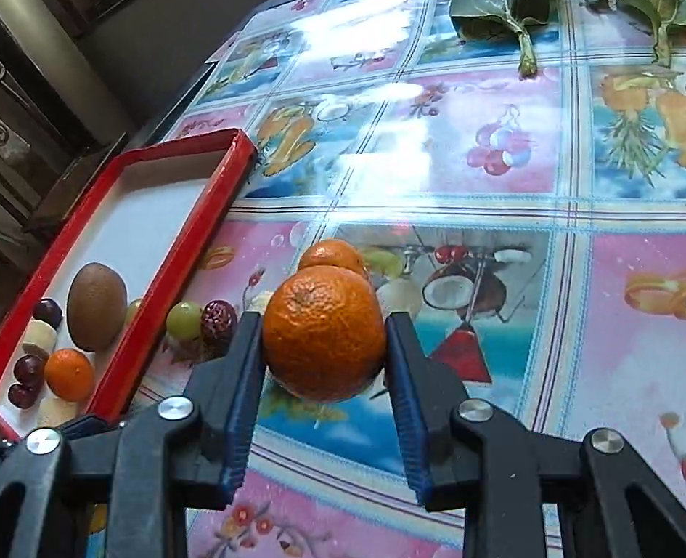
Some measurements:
Find the distance between point (545,423) and the camera. Measure in metres. Number only.
Answer:
0.153
Point (56,150) closer than 2.6 meters to the lens? True or false?
Answer:
true
Please tell me the depth of point (674,282) as seen from the camera. Measure in metres. Number only.
Answer:
0.154
